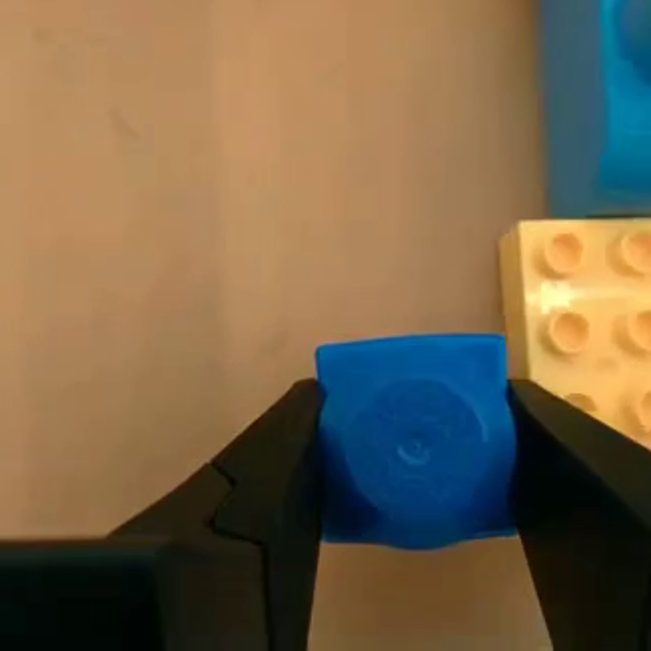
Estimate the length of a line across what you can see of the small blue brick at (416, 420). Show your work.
Actual size ≈ 2.8 cm
Endpoints: (413, 335), (421, 547)
Size in the image = √((421 - 413)² + (547 - 335)²) = 212 px
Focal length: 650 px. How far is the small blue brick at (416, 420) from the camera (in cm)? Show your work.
Distance = focal length × actual size / size in the image = 650 × 2.8 / 212 = 8.6 cm
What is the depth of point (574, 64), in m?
0.143
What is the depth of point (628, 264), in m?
0.137
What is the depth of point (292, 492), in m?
0.070
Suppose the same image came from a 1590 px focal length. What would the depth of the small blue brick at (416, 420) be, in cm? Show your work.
Distance = focal length × actual size / size in the image = 1590 × 2.8 / 212 = 21.0 cm
